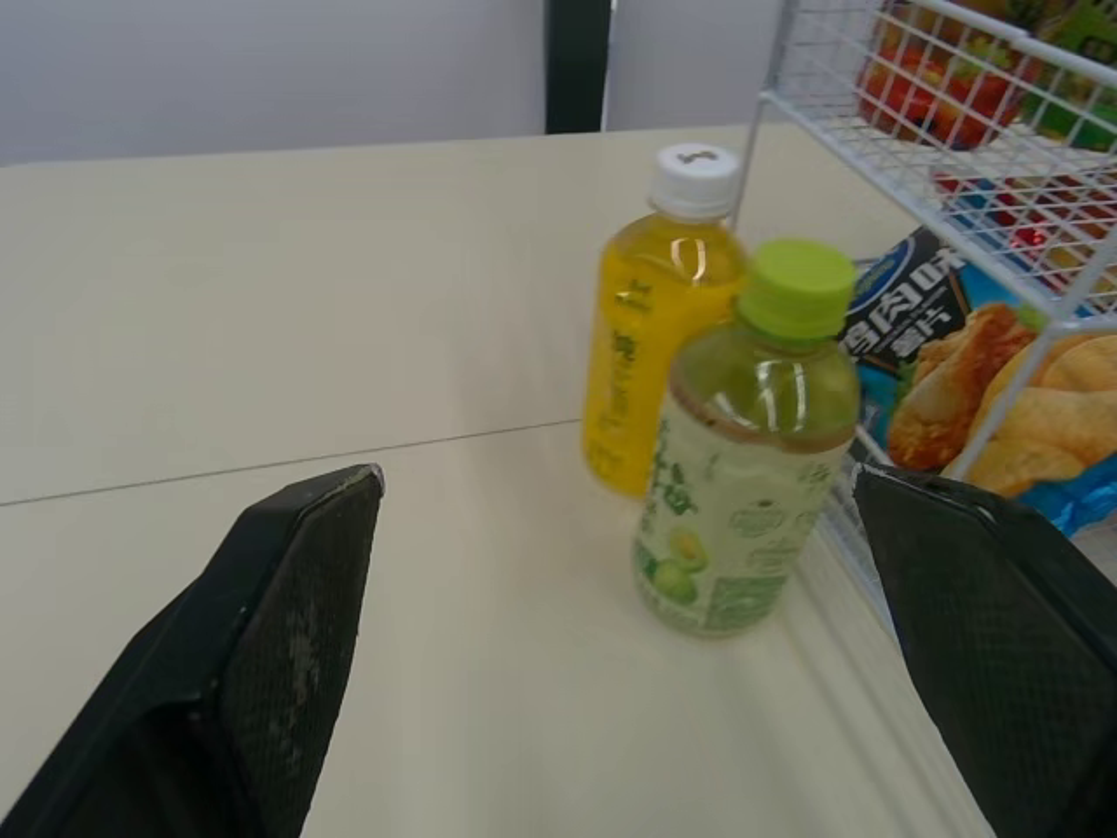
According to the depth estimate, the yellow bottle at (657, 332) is 10 inches from the camera.
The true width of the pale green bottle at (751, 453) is 2 inches.
